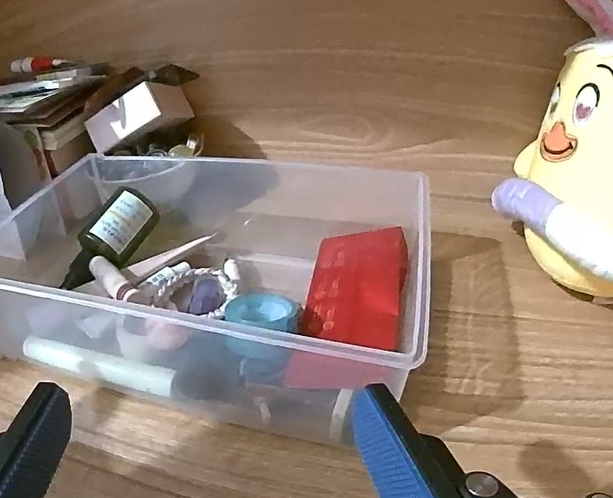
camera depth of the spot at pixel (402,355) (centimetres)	17
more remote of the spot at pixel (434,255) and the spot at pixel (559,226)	spot at pixel (434,255)
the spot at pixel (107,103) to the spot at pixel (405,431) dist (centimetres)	36
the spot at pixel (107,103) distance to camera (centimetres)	35
